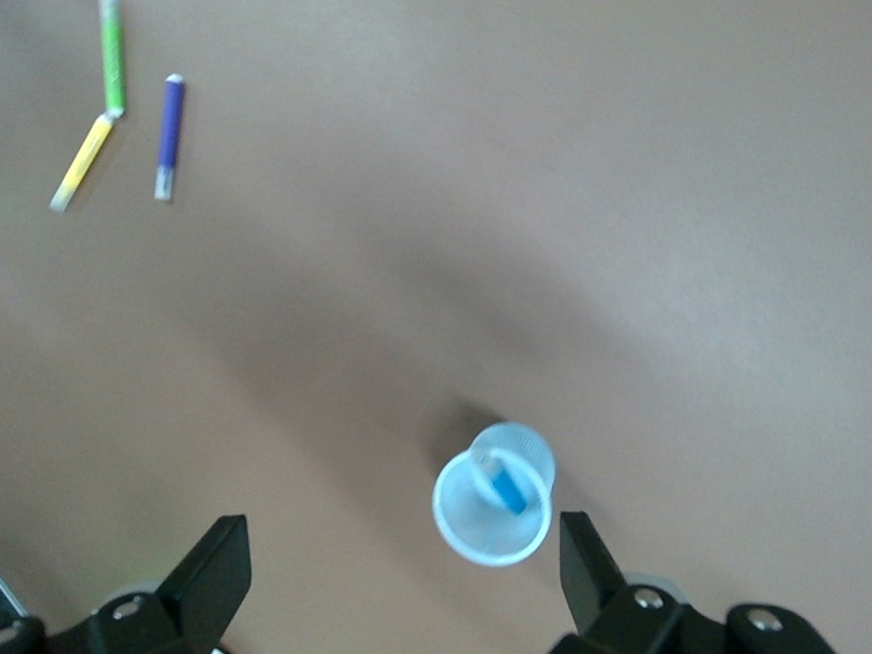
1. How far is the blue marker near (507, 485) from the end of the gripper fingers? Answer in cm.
Estimated at 33.0 centimeters.
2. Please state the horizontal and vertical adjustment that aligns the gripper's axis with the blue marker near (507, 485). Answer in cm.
Move 7.5 centimeters to the right and 11.7 centimeters down.
